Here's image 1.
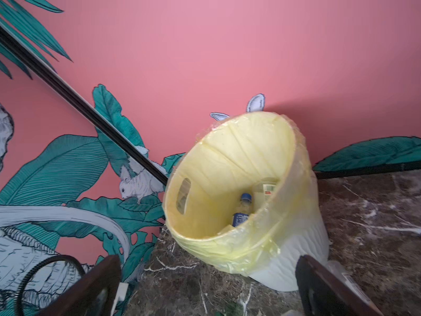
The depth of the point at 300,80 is 0.398m.
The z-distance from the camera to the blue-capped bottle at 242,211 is 0.469m.
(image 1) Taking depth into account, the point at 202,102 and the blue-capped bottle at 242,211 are 0.310m apart.
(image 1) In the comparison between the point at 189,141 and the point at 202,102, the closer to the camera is the point at 202,102.
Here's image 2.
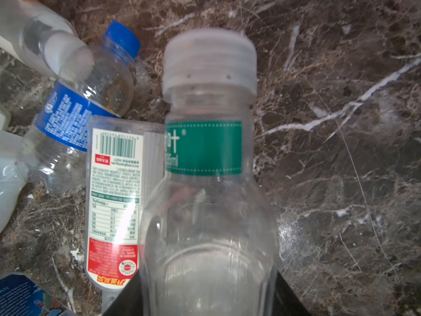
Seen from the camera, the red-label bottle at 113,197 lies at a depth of 0.128m.
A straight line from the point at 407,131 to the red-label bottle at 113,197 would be 0.262m long.
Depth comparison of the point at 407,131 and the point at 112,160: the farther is the point at 407,131.
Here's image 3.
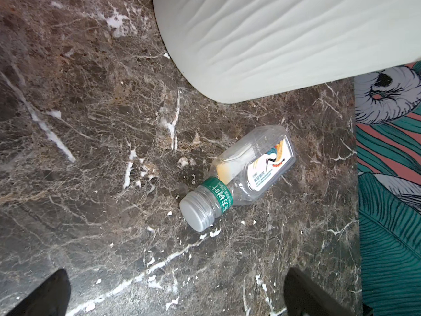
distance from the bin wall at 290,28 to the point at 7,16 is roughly 0.224m
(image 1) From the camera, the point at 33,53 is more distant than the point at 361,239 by 0.233m.
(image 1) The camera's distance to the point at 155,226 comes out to 0.847m.
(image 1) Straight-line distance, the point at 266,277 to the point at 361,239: 0.229m.
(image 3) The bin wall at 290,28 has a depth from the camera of 0.174m.
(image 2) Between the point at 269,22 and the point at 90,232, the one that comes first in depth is the point at 90,232.
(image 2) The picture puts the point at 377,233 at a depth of 0.172m.
